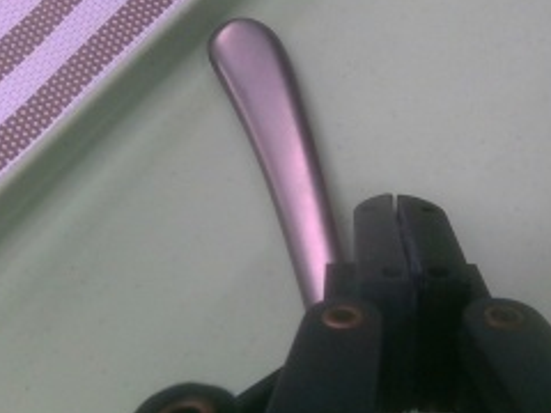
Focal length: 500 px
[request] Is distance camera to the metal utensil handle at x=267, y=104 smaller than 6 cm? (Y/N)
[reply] N.
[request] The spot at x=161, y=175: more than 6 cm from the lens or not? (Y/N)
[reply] Y.
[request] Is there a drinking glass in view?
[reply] No, there isn't one.
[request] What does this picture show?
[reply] A black robotic gripper is positioned over a pale surface beside a shiny metal utensil handle, with part of a striped woven material in the corner.
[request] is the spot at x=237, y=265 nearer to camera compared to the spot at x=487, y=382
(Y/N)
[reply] N.
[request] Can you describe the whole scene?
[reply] A smooth, shiny metal handle with a rounded end lies on a pale, lightly speckled surface, its lower part hidden behind a black gripper. The gripper's two fingers are close together at the bottom right. In the top left corner, a material with light purple and dark stripes sits beyond a pale edge.
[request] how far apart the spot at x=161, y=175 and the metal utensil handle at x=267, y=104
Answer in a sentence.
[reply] From the spot at x=161, y=175 to the metal utensil handle at x=267, y=104 it is 3.2 cm.
